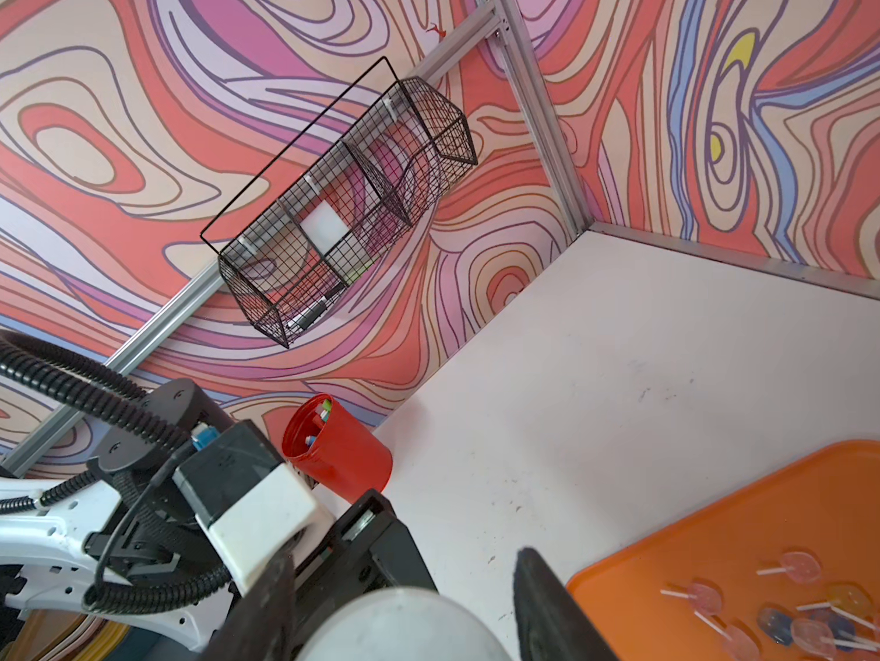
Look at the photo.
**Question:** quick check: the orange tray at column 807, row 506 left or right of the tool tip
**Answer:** Confirmed: right.

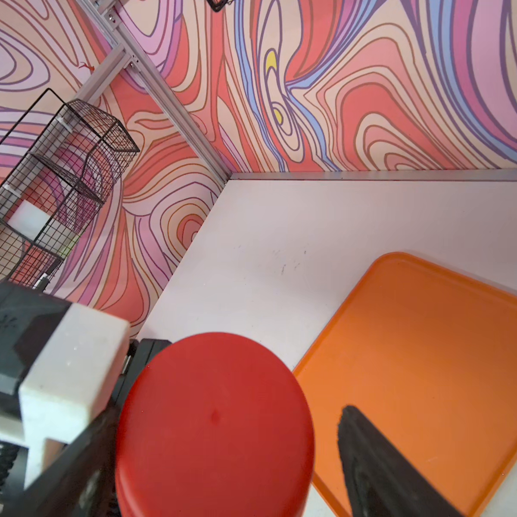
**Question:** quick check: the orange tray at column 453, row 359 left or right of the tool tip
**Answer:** Confirmed: right.

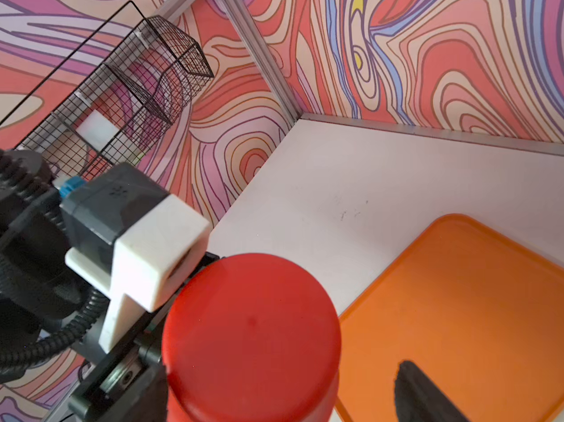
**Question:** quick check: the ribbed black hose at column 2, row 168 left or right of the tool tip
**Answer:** Confirmed: left.

